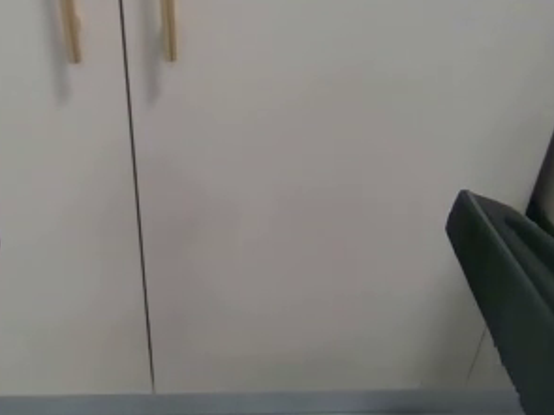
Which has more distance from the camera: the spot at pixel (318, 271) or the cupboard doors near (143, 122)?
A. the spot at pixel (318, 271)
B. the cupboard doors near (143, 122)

A. the spot at pixel (318, 271)

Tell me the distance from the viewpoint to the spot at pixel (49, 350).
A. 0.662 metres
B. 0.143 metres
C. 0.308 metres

A. 0.662 metres

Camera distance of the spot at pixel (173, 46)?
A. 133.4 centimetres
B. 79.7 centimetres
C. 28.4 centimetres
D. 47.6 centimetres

D. 47.6 centimetres

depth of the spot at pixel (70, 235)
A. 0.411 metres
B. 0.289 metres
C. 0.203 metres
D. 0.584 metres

D. 0.584 metres

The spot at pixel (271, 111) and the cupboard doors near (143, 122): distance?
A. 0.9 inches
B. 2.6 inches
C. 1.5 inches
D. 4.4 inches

D. 4.4 inches

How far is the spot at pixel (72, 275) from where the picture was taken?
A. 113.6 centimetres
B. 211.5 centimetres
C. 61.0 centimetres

C. 61.0 centimetres

